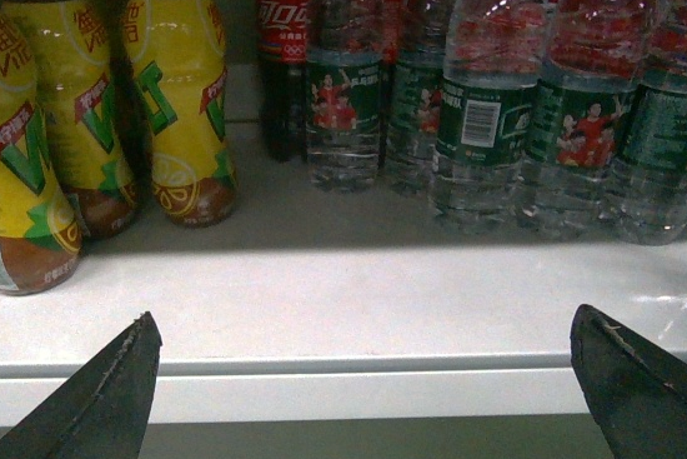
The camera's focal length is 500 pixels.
I want to know the distance between the gripper fingertips and the cola bottle at (281, 38). Answer: 15.4 inches
